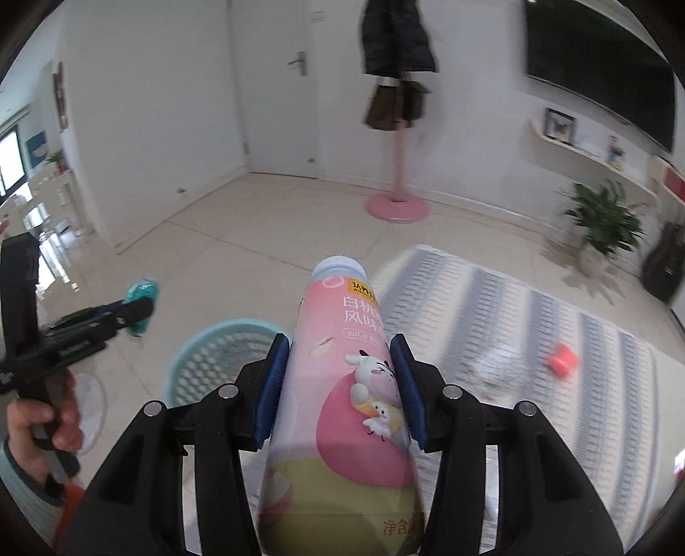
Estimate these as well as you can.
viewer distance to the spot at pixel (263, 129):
1.871 meters
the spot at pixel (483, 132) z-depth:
1.147 meters
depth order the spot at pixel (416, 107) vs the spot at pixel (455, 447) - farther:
the spot at pixel (416, 107)
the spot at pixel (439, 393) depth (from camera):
0.077 meters
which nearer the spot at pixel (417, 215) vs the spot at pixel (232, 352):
the spot at pixel (232, 352)
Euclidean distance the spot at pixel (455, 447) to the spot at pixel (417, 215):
1.445 meters
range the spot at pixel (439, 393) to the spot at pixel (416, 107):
1.337 meters
